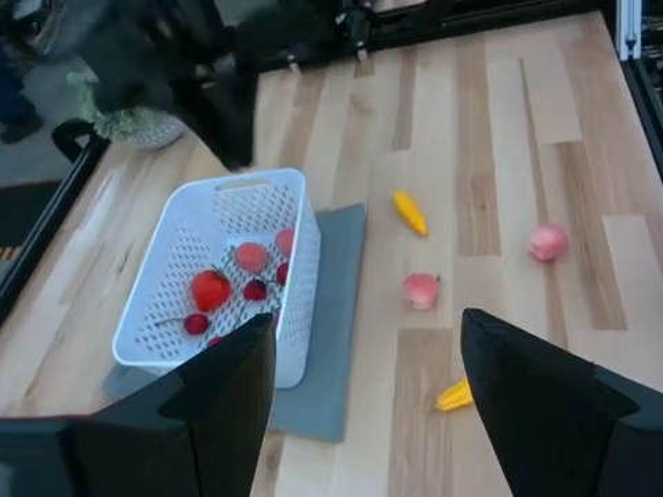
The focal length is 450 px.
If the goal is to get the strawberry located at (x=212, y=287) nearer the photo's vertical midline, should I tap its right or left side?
left

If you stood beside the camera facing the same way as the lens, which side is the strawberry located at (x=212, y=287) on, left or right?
left

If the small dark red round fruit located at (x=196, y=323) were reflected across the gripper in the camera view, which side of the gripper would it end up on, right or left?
right

